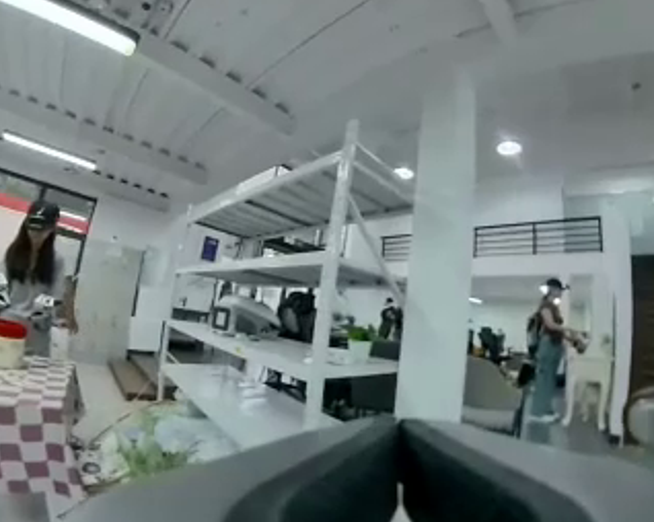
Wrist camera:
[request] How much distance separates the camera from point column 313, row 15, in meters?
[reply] 1.63 m.
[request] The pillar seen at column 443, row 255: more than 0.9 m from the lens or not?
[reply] yes
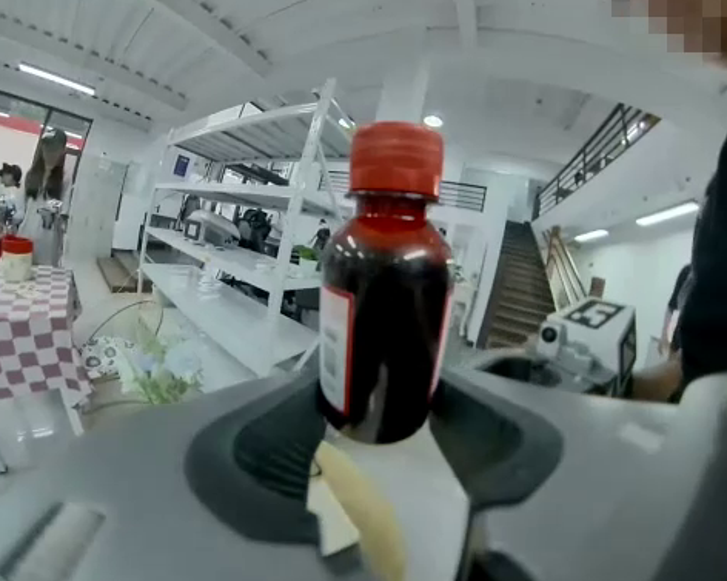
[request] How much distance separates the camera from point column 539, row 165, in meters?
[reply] 5.66 m.
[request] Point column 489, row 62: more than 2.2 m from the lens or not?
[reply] no
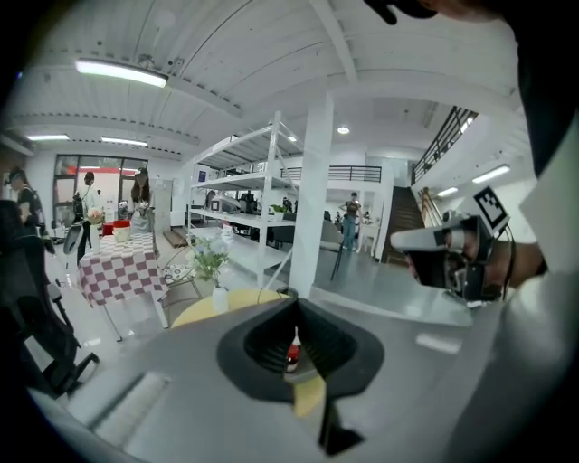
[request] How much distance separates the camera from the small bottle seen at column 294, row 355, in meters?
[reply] 0.28 m.
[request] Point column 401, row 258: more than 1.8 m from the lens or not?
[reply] yes
